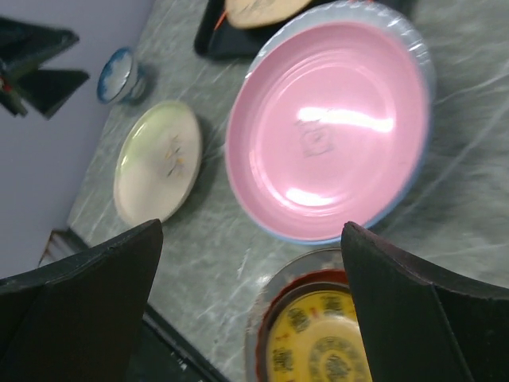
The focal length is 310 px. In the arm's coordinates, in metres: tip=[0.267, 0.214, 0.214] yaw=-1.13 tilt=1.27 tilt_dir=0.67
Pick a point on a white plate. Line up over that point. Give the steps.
White plate: pixel (157, 165)
Spot straight below the gripper: (377, 262)
Gap right in the image ≈ -0.314 m
Gap up in the image ≈ 0.164 m
Image right, in the arm's axes = (cos(yaw), sin(yaw)) = (cos(-1.13), sin(-1.13)) = (0.427, -0.904)
Image up, in the arm's axes = (-sin(yaw), cos(yaw)) = (0.904, 0.427)
Move = gap right × image right + gap up × image up = -0.314 × (0.427, -0.904) + 0.164 × (0.904, 0.427) = (0.014, 0.354) m
Goal = tip + move = (0.267, 0.214) + (0.014, 0.354) = (0.281, 0.568) m
Length of the move = √(0.014² + 0.354²) = 0.354 m
Lined up before moving (within 0.02 m)? 0.354 ≥ 0.02, so no
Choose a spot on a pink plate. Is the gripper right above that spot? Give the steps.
Pink plate: pixel (328, 133)
Spot straight below the gripper: (377, 262)
Gap right in the image ≈ -0.012 m
Gap up in the image ≈ 0.114 m
Image right, in the arm's axes = (cos(yaw), sin(yaw)) = (cos(-1.13), sin(-1.13)) = (0.427, -0.904)
Image up, in the arm's axes = (-sin(yaw), cos(yaw)) = (0.904, 0.427)
Move = gap right × image right + gap up × image up = -0.012 × (0.427, -0.904) + 0.114 × (0.904, 0.427) = (0.098, 0.060) m
Goal = tip + move = (0.267, 0.214) + (0.098, 0.060) = (0.365, 0.274) m
Length of the move = √(0.098² + 0.060²) = 0.115 m
Lined up (within 0.02 m)? 0.115 ≥ 0.02, so no
